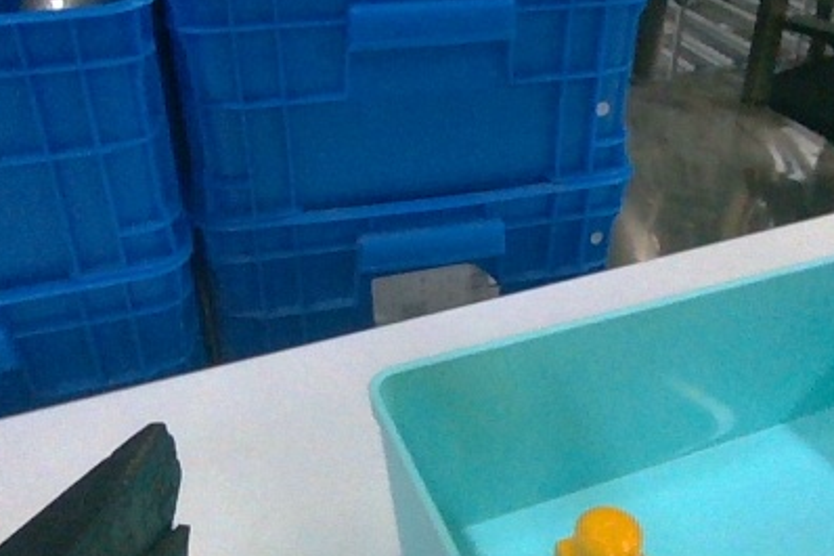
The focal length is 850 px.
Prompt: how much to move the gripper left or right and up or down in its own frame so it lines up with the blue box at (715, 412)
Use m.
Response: Right: 0.125 m / down: 0.226 m.

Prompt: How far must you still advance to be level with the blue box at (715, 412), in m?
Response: 0.255 m.

